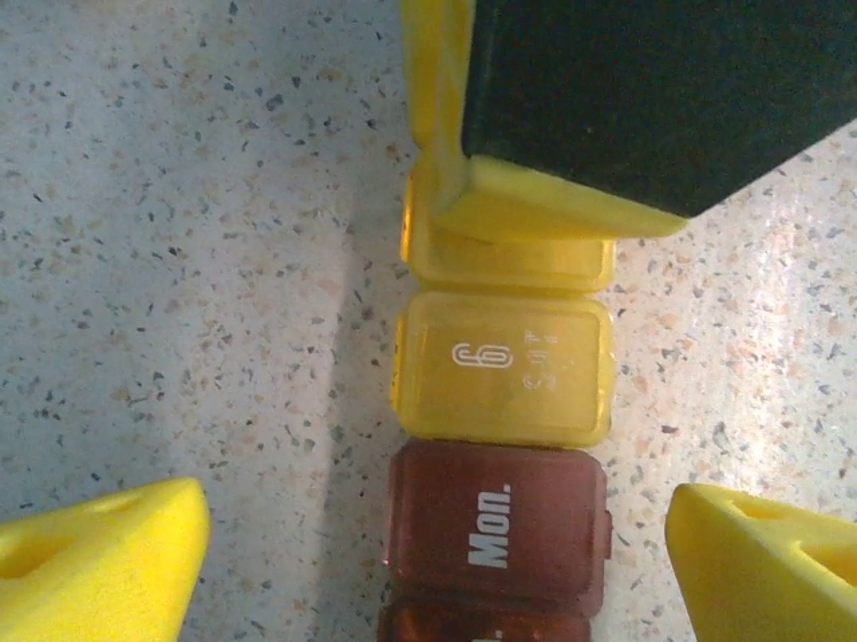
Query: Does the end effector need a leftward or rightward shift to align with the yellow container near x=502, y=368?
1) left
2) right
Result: 2
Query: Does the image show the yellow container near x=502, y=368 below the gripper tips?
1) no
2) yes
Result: 1
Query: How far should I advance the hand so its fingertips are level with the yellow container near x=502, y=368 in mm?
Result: 17 mm
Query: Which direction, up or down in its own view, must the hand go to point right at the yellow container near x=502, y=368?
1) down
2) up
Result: 2
